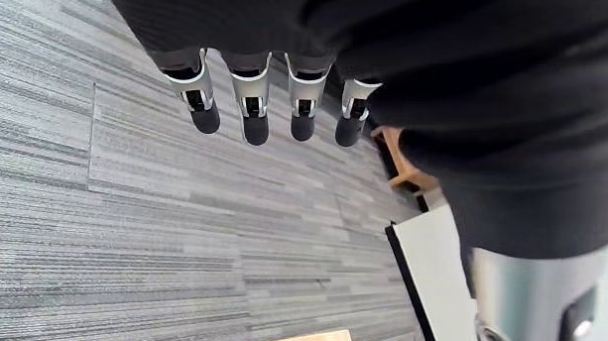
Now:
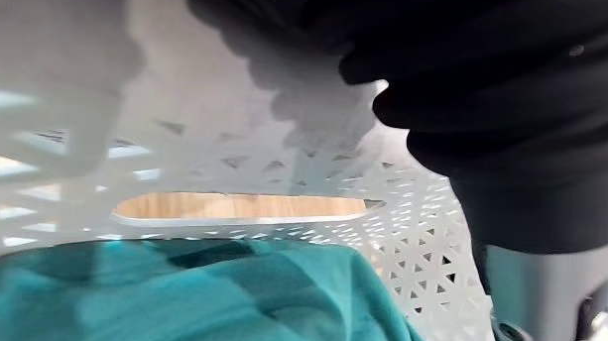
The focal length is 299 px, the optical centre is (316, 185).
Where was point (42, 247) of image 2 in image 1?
out of view
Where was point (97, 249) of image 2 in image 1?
out of view
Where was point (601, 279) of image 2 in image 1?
on the gripper
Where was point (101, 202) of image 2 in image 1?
out of view
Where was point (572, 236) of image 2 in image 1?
on the gripper
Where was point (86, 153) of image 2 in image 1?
out of view
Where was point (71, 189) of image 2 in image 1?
out of view
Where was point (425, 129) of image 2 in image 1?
on the gripper
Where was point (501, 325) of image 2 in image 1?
on the gripper
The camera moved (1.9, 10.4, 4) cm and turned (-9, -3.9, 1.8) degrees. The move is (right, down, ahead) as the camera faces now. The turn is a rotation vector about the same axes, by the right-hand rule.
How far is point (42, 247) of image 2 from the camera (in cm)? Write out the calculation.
In image 1: out of view, so can't triangulate
Depth ≈ 10.3 cm
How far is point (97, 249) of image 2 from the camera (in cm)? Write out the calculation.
In image 1: out of view, so can't triangulate
Depth ≈ 10.8 cm
